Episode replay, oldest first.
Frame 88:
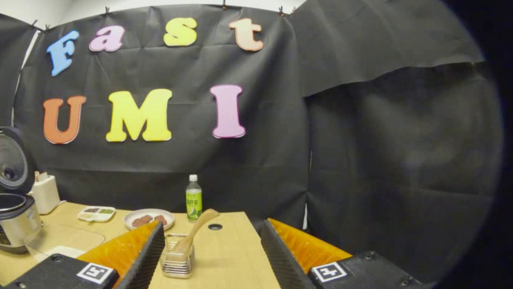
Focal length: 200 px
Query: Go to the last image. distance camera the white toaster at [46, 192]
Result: Somewhere near 43.9 centimetres.
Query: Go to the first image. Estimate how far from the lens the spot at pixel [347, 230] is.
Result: About 74.7 centimetres.
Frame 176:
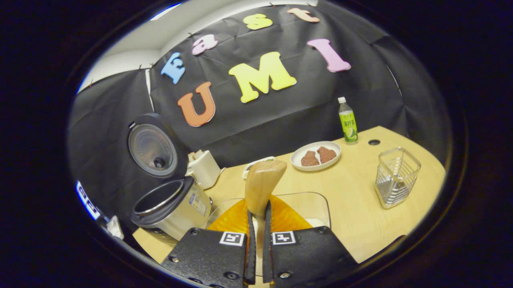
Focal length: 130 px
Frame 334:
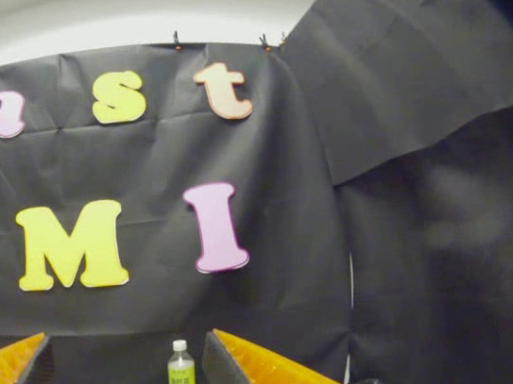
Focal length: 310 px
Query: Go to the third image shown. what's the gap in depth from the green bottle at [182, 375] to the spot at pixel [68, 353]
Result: 8.9 centimetres, approximately.
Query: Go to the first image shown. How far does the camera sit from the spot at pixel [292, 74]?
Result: About 103.8 centimetres from the camera.
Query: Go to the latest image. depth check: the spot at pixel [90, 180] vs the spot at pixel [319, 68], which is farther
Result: The spot at pixel [319, 68], by depth.
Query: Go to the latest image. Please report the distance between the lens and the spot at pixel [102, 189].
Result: It's roughly 87.7 centimetres from the lens.
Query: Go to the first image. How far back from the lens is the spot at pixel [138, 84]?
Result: 86.0 centimetres or so.
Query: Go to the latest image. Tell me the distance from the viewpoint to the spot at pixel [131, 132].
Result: I'd estimate 95.6 centimetres.
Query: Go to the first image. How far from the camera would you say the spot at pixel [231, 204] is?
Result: It's roughly 97.4 centimetres from the lens.
